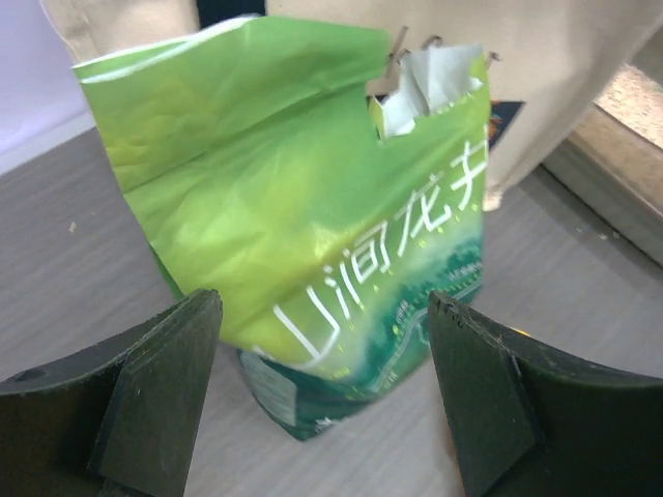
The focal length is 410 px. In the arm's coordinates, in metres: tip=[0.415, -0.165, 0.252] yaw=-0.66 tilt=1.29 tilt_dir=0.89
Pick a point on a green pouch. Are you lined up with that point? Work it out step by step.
Green pouch: pixel (282, 196)
Spot straight below the gripper: (314, 334)
Error right in the picture ≈ -0.018 m
Error up in the picture ≈ 0.049 m
Picture right, in the arm's axes = (cos(yaw), sin(yaw)) = (cos(-0.66), sin(-0.66)) = (0.790, -0.613)
Picture up, in the arm's axes = (-sin(yaw), cos(yaw)) = (0.613, 0.790)
Move = error right · picture right + error up · picture up = -0.018 · (0.790, -0.613) + 0.049 · (0.613, 0.790) = (0.016, 0.050) m
Target = tip + move = (0.415, -0.165) + (0.016, 0.050) = (0.431, -0.115) m
Length of the move = √(0.016² + 0.050²) = 0.052 m
Lined up (within 0.02 m)? 0.052 ≥ 0.02, so no
